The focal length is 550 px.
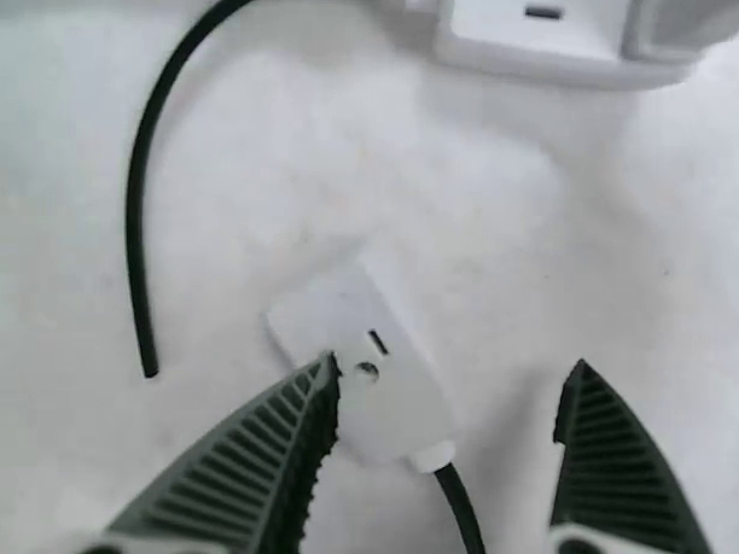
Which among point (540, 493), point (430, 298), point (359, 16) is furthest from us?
point (540, 493)

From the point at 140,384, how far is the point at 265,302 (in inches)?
1.57

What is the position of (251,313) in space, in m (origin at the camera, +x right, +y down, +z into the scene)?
(-0.028, 0.008, 0.128)

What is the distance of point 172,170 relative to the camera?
116 mm

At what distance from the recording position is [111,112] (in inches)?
4.42

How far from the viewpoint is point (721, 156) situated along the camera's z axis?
0.372ft

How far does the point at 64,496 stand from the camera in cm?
14.9

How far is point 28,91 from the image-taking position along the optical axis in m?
0.111

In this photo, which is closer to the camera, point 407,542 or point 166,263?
point 166,263

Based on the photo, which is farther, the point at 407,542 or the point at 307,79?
the point at 407,542

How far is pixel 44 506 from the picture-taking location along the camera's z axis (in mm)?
151

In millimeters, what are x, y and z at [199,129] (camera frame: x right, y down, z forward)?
(-35, -31, 113)

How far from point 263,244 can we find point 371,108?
3.8 centimetres

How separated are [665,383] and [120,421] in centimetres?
13.5

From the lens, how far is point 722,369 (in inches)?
5.20

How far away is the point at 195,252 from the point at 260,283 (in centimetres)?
1.6

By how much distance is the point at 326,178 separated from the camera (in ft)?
0.381
